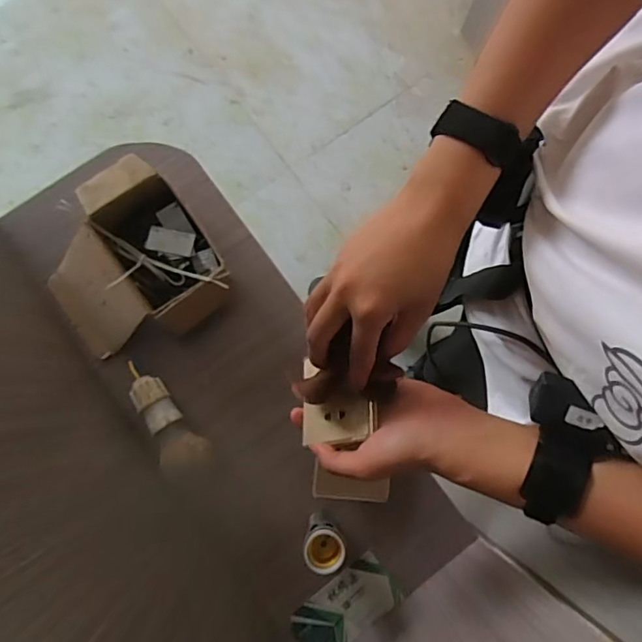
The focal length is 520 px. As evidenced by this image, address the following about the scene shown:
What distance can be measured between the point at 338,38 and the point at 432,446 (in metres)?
1.606

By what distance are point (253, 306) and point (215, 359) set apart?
0.078 metres

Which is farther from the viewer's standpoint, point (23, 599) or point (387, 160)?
point (387, 160)

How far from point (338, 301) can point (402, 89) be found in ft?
4.822

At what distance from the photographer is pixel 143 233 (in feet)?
2.003

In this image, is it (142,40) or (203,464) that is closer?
(203,464)

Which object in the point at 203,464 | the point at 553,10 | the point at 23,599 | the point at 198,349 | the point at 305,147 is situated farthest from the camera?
the point at 305,147

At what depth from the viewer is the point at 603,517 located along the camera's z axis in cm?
33.8

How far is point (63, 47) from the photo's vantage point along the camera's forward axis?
1.645 meters

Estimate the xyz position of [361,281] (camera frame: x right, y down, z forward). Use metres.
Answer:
(0.029, -0.028, 0.364)

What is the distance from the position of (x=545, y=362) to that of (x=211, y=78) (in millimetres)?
1518

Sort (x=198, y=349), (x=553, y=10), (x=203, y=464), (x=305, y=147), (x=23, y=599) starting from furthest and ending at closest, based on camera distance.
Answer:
(x=305, y=147) > (x=198, y=349) > (x=203, y=464) > (x=553, y=10) > (x=23, y=599)

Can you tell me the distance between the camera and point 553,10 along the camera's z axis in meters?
0.332

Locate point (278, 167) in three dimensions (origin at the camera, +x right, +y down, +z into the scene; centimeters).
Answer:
(-12.4, -45.3, 153.5)

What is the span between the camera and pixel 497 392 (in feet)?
1.738

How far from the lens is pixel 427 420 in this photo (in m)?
0.401

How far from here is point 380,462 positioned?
0.400 m

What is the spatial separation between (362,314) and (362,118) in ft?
4.453

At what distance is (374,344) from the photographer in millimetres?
383

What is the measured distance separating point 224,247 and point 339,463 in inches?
12.13

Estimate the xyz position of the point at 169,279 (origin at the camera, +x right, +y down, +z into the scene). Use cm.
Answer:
(-17.0, -4.6, 58.2)

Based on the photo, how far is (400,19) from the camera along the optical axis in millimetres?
1702

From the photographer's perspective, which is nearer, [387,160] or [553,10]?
[553,10]
